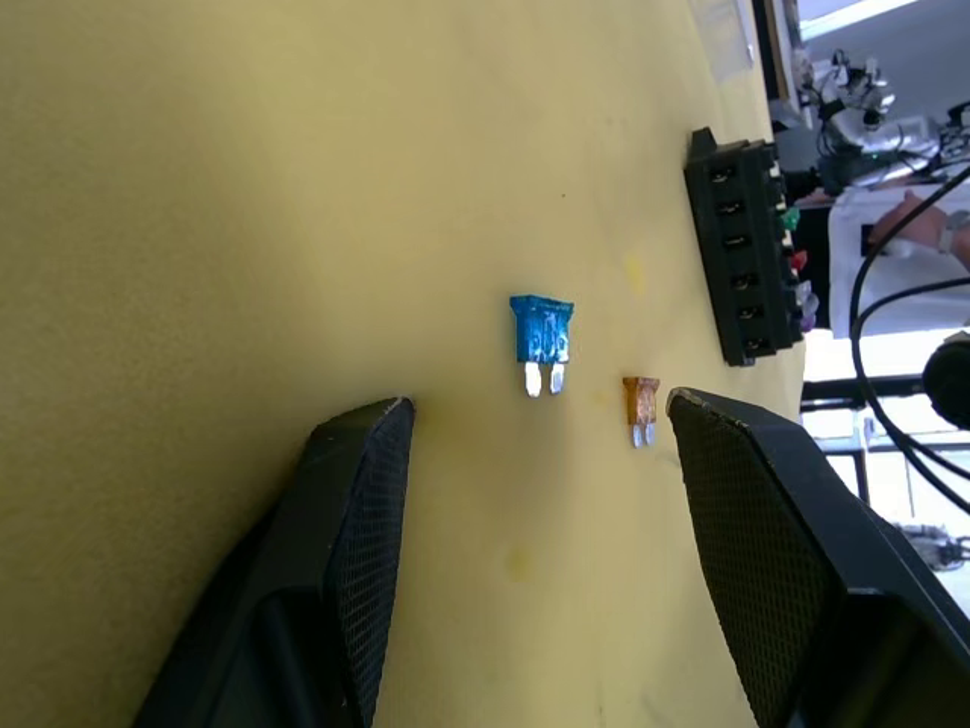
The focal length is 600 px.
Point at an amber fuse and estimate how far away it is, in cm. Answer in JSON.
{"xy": [640, 407], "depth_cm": 15.7}
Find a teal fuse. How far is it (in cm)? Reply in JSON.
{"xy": [541, 338], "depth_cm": 12.1}
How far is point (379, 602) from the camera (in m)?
0.070
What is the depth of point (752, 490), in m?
0.069
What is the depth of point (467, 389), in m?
0.105
